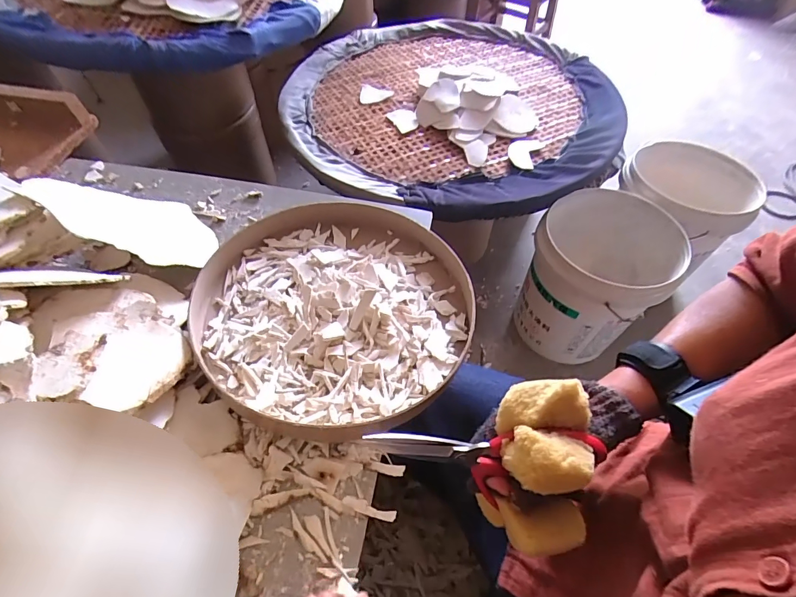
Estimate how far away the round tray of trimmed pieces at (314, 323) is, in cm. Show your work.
Edges: (187, 323), (475, 323)
Real size ≈ 33.4 cm
Apparent size = 475 - 187 = 288 px
Focal length ≈ 400 px
Depth = focal length · real size / apparent size = 400 · 33.4 / 288 = 46.4 cm
